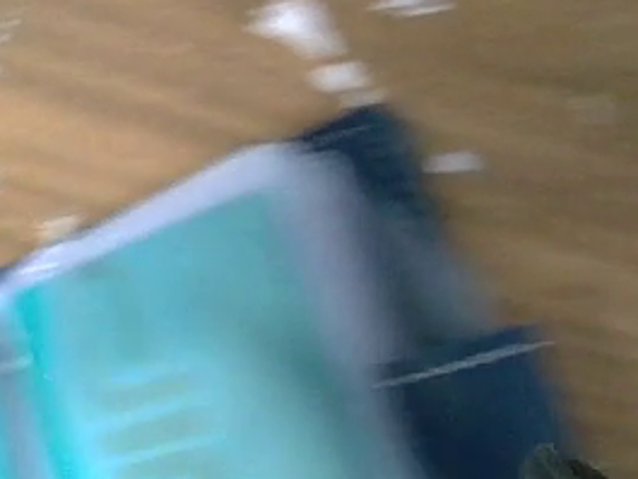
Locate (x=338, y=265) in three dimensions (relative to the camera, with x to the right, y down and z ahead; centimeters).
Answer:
(0.2, 0.4, 13.6)

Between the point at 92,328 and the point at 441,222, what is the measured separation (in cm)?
5.8

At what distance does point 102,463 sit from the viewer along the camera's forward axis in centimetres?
14.8

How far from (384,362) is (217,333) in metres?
0.025

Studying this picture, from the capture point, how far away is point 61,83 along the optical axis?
170 mm

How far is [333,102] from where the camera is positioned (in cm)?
15.4

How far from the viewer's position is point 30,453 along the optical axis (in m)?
0.153

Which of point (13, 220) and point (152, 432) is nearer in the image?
point (152, 432)

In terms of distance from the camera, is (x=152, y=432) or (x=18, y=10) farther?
(x=18, y=10)

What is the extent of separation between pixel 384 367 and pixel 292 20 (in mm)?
61

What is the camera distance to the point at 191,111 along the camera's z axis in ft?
0.531

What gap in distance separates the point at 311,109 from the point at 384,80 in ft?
0.041

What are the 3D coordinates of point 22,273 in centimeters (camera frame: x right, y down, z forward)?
(-5.2, 0.6, 16.2)

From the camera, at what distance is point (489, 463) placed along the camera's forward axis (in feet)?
0.416

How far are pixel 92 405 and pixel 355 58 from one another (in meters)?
0.070

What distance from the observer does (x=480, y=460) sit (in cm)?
12.7

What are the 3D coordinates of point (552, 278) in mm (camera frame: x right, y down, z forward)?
(33, 5, 143)

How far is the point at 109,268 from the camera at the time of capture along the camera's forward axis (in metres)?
0.149

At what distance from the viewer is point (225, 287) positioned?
0.456ft

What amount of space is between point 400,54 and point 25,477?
0.092m

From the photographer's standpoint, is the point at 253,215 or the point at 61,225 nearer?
the point at 253,215
